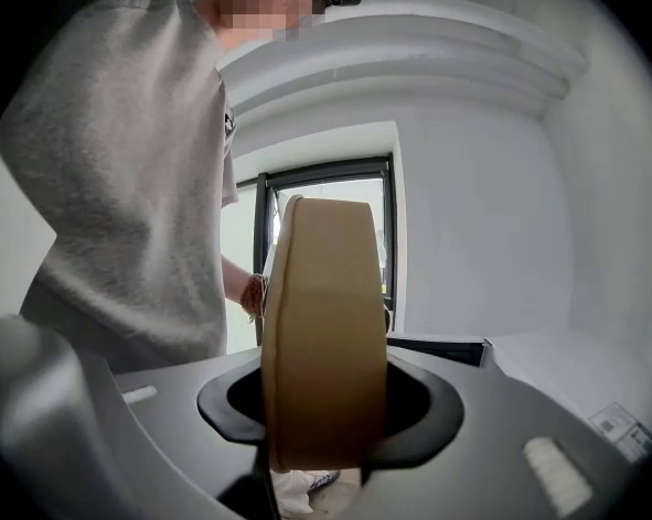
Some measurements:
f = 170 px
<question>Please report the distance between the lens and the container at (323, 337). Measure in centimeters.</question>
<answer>about 8.1 cm</answer>
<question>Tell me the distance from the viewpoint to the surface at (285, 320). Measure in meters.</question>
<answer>about 0.082 m</answer>
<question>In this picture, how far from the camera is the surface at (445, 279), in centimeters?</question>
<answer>about 57.0 cm</answer>
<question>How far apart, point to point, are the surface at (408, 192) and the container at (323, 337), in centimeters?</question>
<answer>about 70.7 cm</answer>
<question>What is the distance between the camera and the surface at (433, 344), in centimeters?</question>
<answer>about 29.0 cm</answer>
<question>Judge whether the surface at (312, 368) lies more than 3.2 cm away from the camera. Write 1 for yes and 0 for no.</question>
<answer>1</answer>
